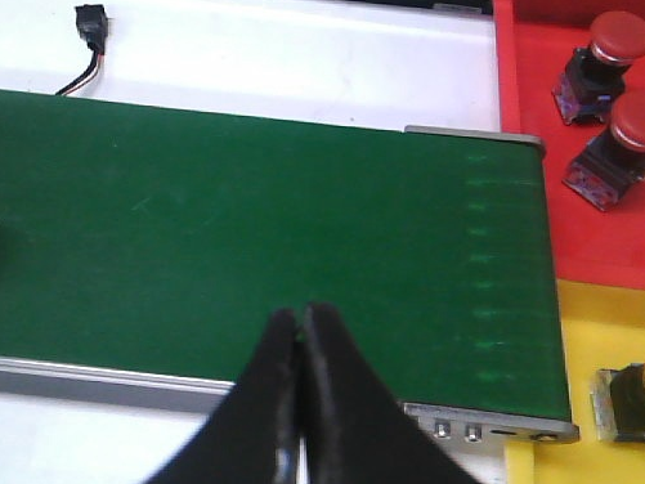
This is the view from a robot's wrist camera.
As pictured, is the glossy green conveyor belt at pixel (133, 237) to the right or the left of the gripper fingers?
left

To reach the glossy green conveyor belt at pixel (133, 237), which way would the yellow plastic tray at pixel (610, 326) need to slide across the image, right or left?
left

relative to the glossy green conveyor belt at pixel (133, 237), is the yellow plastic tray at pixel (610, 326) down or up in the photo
down

